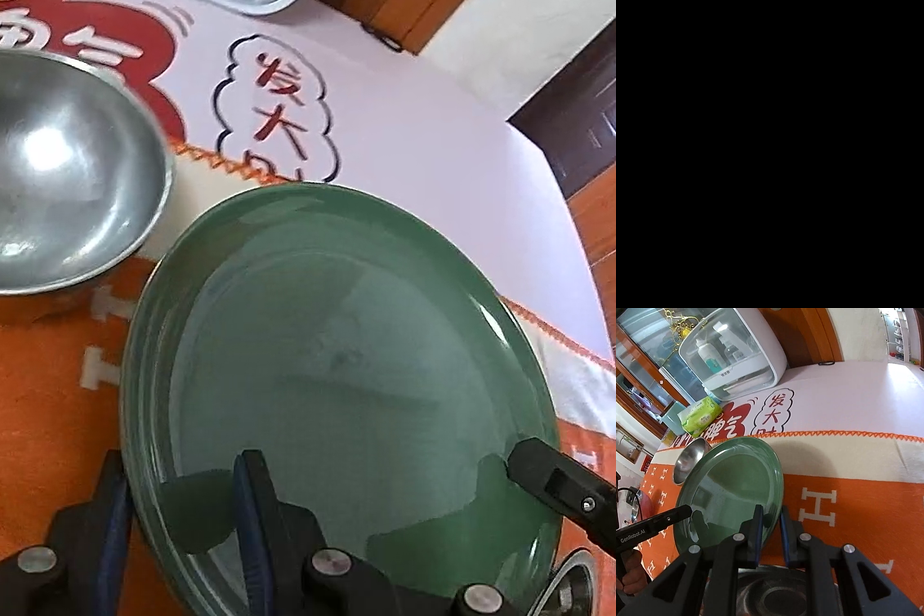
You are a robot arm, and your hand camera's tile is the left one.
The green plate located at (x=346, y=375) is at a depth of 16.6 centimeters.
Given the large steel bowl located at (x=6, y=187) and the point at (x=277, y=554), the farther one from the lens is the large steel bowl located at (x=6, y=187).
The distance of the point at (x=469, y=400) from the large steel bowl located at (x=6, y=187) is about 19.3 centimeters.
